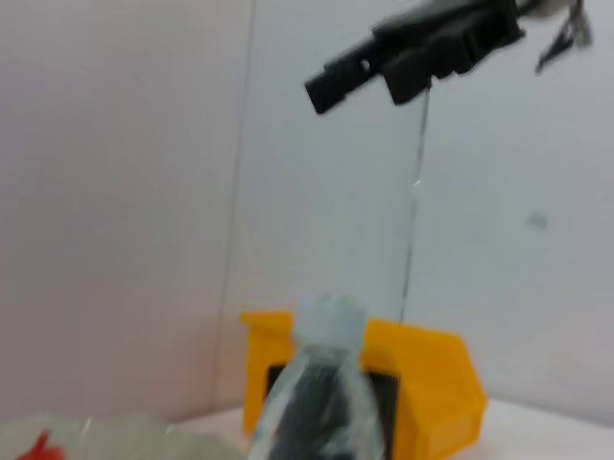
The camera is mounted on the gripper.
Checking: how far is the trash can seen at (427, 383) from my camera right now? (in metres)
0.597 m.
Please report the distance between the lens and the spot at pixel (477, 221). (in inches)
35.2 in.
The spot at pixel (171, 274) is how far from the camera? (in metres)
0.612 m.
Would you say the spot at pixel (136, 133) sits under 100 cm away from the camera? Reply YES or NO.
YES.
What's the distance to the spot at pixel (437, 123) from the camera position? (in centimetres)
94.1 cm.
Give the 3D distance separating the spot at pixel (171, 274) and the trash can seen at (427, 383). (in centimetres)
28.6 cm.
